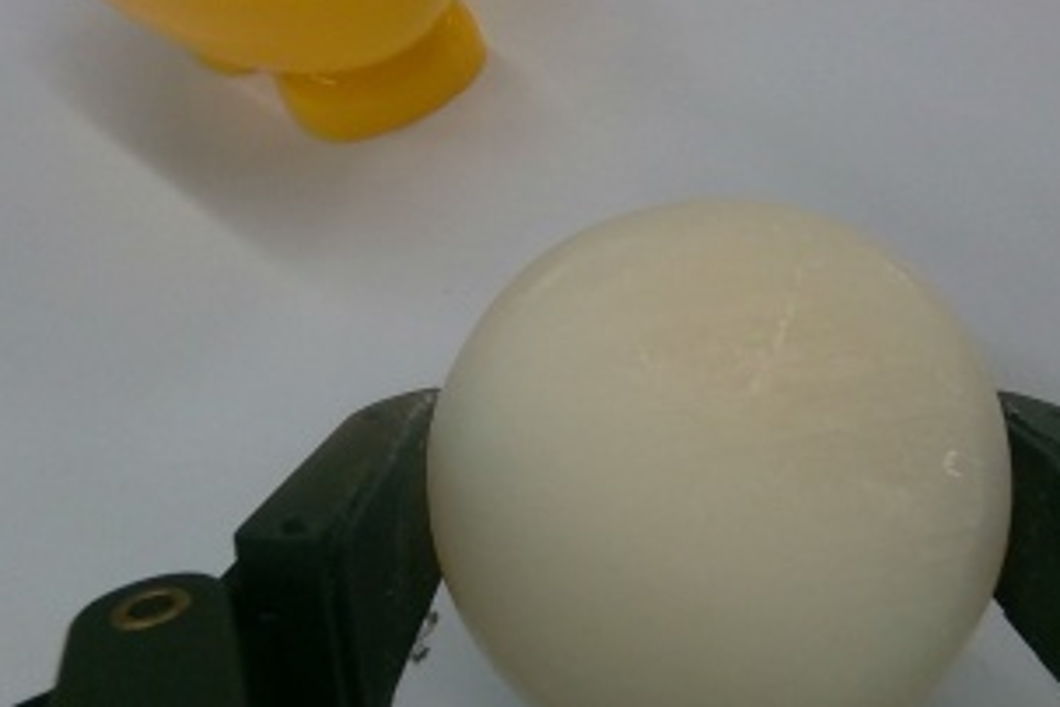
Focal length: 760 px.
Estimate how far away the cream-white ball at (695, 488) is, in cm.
8.3
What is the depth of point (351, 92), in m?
0.179
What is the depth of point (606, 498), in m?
0.078
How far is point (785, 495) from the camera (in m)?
0.077
